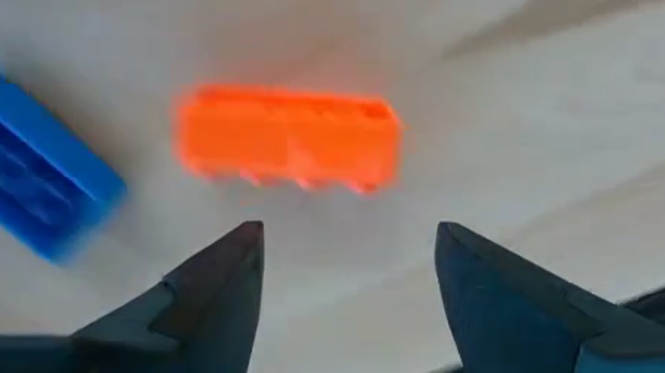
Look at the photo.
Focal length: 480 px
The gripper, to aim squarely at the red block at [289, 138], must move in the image up.
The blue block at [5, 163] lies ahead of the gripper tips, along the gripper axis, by 1.8 inches.
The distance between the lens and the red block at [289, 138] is 5.2 inches.
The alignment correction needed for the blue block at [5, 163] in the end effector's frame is 4.3 inches left and 0.1 inches up.
